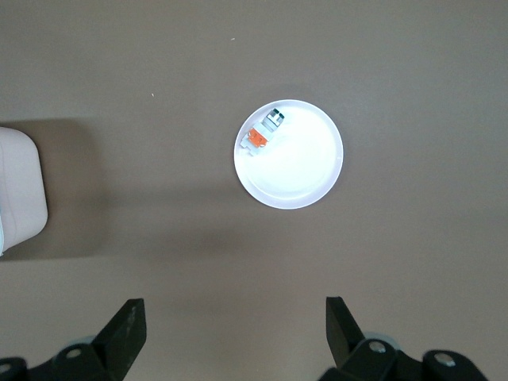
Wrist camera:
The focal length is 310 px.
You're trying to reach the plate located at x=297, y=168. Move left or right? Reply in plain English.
Horizontally, the plate located at x=297, y=168 is offset from the gripper to the right.
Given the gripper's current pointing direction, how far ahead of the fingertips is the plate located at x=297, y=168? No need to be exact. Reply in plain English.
Measured along the approach axis, the fingertips are short of the plate located at x=297, y=168 by 38 cm.
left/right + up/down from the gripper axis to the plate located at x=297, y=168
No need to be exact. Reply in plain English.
The in-plane displacement from the gripper axis to the plate located at x=297, y=168 amounts to 9 cm right and 6 cm up.
